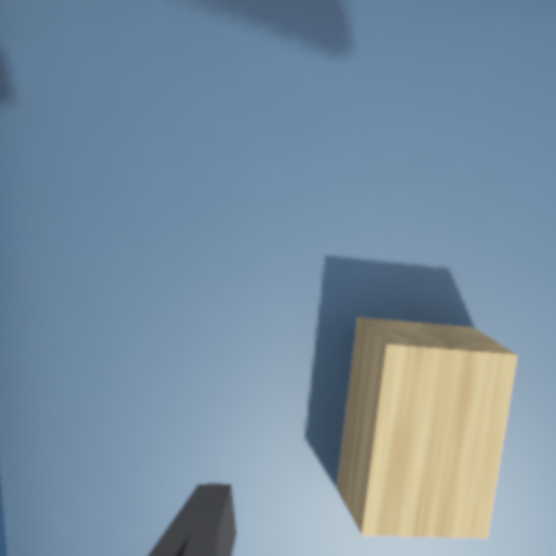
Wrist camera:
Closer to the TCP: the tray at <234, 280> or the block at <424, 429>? The block
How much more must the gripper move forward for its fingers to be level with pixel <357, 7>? ~12.3cm
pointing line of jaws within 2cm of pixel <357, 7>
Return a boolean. False
